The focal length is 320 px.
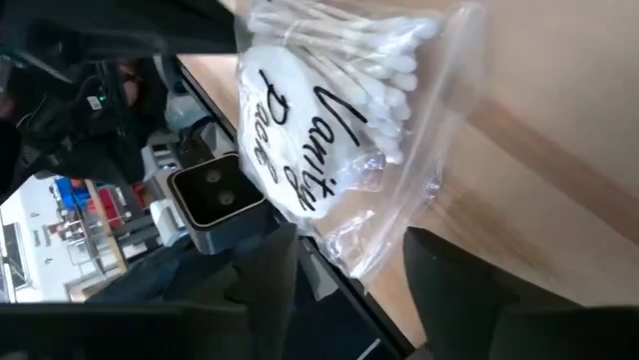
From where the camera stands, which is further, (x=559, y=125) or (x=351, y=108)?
(x=351, y=108)

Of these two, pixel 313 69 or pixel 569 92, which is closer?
pixel 569 92

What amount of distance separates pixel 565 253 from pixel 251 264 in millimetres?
68

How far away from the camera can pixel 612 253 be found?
0.061 meters

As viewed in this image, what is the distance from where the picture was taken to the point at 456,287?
71 mm

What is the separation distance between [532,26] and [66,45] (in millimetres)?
163

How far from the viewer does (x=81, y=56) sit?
13.8 cm

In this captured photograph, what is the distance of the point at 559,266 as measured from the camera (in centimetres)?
6.9

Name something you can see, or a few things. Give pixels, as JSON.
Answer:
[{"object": "packet", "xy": [354, 245]}]

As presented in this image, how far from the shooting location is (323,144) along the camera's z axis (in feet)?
0.345

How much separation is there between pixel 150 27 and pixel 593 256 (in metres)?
0.159

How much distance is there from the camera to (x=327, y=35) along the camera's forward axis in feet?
0.304

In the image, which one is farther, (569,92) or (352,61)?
(352,61)

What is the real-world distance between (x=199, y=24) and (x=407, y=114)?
3.89 inches

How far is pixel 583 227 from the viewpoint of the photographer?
0.063 m

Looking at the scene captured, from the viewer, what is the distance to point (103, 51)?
0.137 m

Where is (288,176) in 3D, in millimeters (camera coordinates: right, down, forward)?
(-12, -2, 122)

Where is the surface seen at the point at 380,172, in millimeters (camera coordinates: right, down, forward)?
(20, -3, 103)
